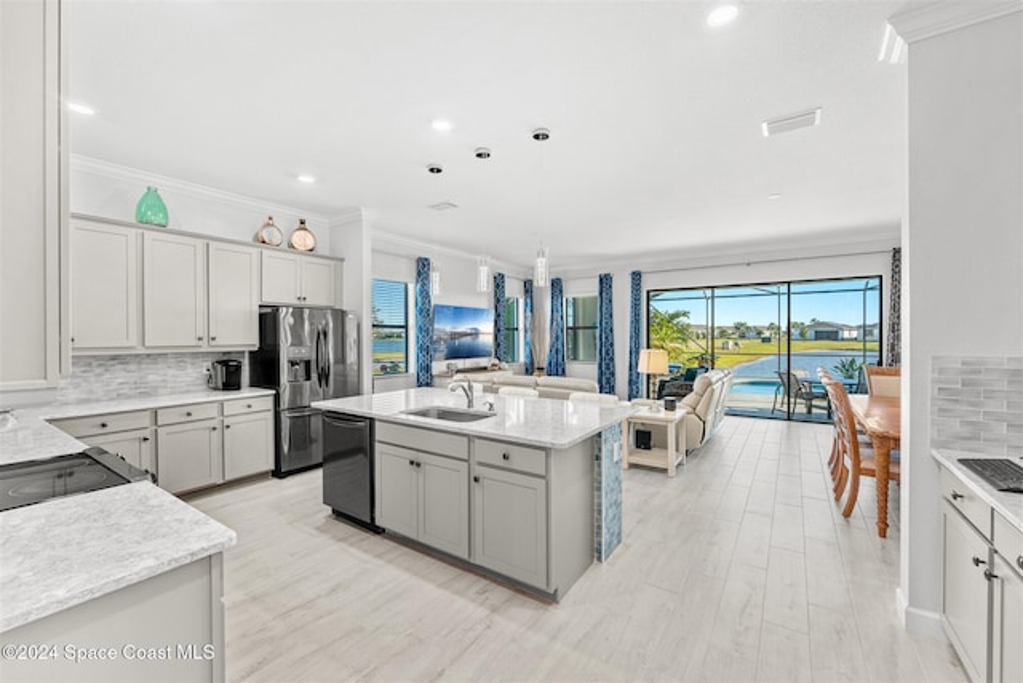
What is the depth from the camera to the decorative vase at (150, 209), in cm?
364.5
